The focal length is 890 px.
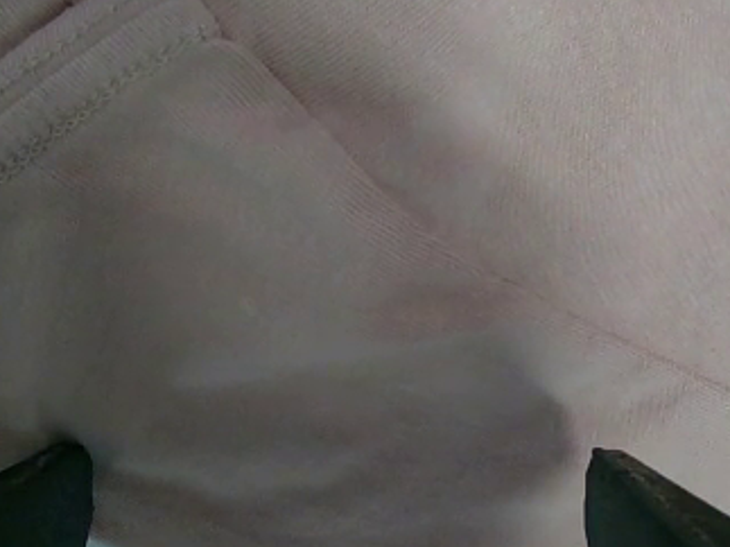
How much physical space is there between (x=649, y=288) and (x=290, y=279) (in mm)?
63

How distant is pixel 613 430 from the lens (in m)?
0.164

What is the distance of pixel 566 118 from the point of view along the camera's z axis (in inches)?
5.51

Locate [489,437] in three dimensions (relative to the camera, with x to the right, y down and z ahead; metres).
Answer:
(0.022, 0.030, 0.159)

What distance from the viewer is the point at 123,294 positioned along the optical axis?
137 mm

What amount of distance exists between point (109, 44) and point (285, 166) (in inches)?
1.17

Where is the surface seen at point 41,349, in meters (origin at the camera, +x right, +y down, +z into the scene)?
(-0.050, 0.012, 0.137)

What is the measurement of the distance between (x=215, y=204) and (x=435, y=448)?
0.059 m

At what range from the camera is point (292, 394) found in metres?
0.147

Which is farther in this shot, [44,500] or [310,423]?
[310,423]

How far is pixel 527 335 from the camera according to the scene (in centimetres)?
15.3

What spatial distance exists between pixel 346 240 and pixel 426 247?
13 millimetres

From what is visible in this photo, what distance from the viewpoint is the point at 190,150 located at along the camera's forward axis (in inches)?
5.20

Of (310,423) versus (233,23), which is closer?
(233,23)

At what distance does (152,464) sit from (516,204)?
0.075 m

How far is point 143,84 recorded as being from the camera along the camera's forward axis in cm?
12.6

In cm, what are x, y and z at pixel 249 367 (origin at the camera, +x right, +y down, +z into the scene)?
(-1.9, 1.5, 14.4)

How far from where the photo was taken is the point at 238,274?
0.453 ft

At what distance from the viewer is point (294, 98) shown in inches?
5.19
